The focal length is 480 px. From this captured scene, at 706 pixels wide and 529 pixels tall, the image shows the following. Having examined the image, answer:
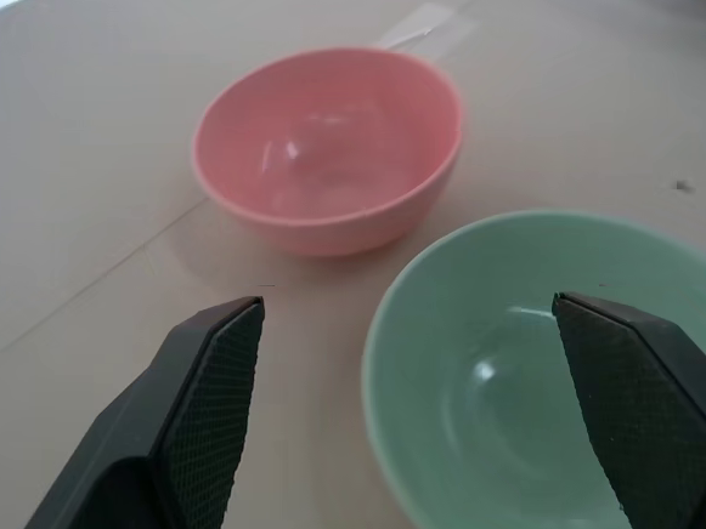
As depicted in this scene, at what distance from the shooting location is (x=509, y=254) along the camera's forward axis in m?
0.186

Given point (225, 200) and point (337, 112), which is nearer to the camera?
point (225, 200)

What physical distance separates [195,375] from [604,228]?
16.2 centimetres

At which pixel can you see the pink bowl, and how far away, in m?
(329, 146), 0.296 m

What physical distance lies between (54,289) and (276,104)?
166mm

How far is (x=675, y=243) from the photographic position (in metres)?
0.166

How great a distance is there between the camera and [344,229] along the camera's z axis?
0.206 m

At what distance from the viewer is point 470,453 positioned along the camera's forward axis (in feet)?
0.585

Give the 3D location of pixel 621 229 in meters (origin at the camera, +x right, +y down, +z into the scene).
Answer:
(0.100, -0.013, 0.174)

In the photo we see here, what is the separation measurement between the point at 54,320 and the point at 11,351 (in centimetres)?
2.4

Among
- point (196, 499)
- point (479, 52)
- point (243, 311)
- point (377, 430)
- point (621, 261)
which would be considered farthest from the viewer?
point (479, 52)

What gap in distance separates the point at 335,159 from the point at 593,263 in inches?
6.50

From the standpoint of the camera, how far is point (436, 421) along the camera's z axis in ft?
0.605

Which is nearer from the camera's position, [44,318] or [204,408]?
[204,408]

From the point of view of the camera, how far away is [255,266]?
262mm

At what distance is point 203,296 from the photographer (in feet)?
0.837

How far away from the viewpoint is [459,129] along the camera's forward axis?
0.220 meters

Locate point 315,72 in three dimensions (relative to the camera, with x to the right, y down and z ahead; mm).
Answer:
(-22, -114, 284)

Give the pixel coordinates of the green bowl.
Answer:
(548, 390)
